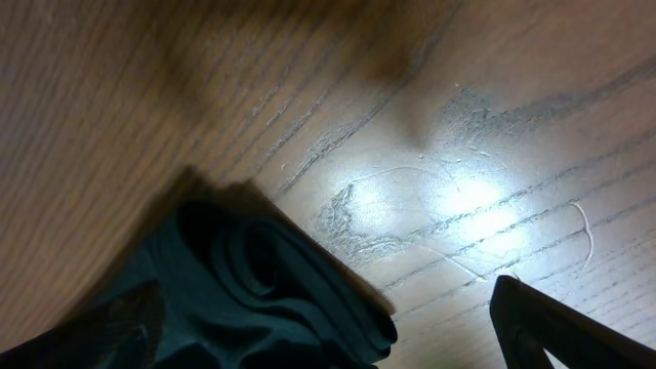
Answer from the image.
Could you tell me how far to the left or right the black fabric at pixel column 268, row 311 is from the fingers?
28 millimetres to the left
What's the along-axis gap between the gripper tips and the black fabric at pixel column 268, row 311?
51 millimetres
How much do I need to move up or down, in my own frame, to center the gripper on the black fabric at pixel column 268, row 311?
55 millimetres down
